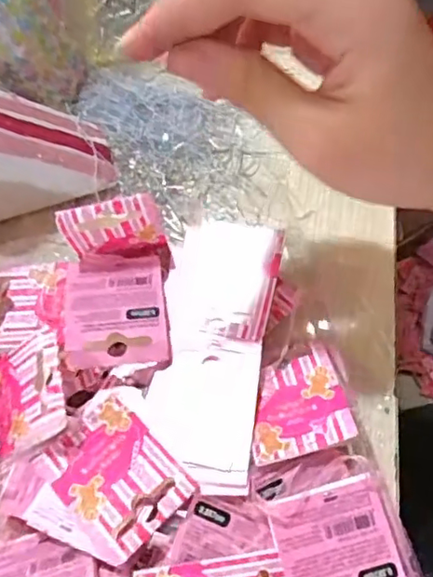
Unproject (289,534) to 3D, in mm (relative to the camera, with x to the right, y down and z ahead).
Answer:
(28, 96, 225)

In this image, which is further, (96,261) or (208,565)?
(96,261)

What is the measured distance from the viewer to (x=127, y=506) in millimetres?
234

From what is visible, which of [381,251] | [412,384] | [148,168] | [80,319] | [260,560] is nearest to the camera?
[260,560]

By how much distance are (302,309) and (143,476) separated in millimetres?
112

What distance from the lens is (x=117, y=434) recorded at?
0.825 feet

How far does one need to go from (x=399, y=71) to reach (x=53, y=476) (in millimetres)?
204

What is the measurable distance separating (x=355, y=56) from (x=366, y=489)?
0.532 ft

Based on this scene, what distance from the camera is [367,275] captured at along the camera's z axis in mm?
300

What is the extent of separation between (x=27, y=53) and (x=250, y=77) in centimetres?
19.9

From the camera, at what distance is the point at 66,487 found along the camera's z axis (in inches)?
9.56

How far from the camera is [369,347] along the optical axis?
282 millimetres

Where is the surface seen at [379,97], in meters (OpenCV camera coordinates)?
(0.053, -0.062, 0.188)

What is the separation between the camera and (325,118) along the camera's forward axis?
191 mm

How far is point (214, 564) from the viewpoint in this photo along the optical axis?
0.736 feet

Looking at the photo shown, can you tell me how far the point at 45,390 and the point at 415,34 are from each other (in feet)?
0.640

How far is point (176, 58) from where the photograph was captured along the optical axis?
0.640ft

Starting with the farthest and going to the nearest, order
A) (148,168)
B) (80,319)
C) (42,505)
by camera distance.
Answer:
(148,168), (80,319), (42,505)

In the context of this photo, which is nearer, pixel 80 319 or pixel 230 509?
pixel 230 509

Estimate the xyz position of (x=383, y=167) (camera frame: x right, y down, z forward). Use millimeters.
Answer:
(57, -41, 198)

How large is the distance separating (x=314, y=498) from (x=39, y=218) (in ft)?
0.720

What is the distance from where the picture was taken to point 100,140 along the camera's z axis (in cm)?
35.3

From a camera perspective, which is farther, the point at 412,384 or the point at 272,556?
the point at 412,384
